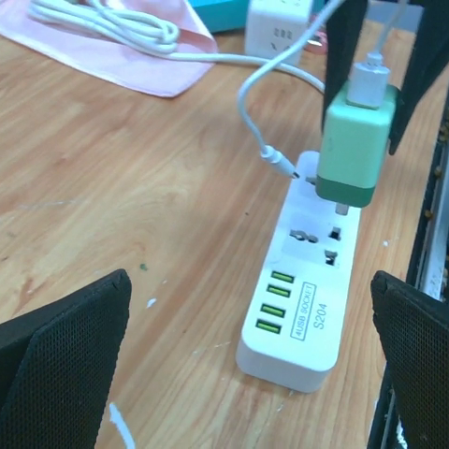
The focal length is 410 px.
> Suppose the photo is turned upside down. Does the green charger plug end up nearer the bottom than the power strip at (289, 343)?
yes
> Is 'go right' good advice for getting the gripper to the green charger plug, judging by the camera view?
yes
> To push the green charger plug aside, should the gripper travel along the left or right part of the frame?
right
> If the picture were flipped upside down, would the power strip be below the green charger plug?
no
